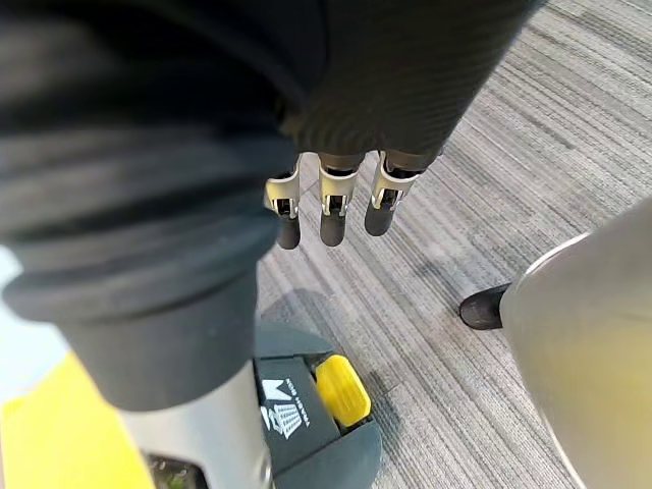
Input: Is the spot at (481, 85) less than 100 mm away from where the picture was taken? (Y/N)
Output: Y
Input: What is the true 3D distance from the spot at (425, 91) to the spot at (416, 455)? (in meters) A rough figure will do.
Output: 0.62 m or so.
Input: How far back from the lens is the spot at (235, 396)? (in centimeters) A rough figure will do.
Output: Estimated at 7 cm.
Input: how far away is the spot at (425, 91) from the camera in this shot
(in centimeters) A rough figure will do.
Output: About 6 cm from the camera.
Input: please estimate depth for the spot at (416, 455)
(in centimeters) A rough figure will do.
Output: Roughly 53 cm from the viewpoint.
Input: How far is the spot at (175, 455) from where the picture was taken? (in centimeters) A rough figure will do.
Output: 6 cm, roughly.
